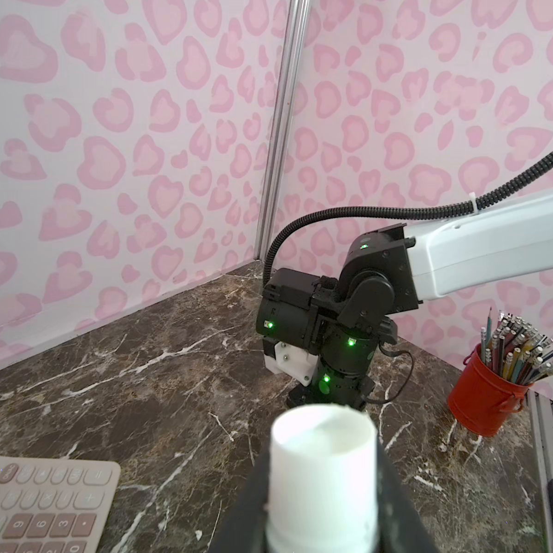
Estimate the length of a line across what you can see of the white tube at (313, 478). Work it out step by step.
True span ≈ 2.2 cm
Endpoints: (269, 478), (376, 478)
Span in pixels = 376 − 269 = 107 px
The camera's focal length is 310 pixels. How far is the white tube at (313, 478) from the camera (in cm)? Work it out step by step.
Distance from the camera = focal length × true span / span in pixels = 310 × 2.2 / 107 = 6.4 cm
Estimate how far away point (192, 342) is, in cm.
54.5
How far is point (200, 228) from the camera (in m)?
0.683
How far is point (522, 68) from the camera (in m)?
0.537
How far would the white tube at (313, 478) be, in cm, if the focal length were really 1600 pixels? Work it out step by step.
Distance from the camera = focal length × true span / span in pixels = 1600 × 2.2 / 107 = 32.9 cm
